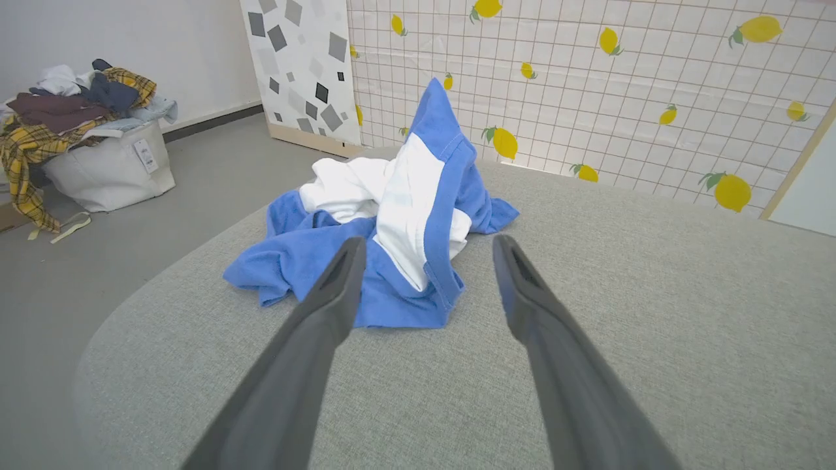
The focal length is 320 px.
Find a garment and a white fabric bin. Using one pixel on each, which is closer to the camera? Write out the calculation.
Garment: at (410, 201), depth: about 26.4 cm
White fabric bin: at (96, 173), depth: about 96.7 cm
Compare the depths: 26.4 < 96.7
Closer: garment
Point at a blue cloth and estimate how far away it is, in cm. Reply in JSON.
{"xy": [279, 266], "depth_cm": 26.9}
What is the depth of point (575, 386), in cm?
6.0
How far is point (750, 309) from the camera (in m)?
0.252
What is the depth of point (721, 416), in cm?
18.8
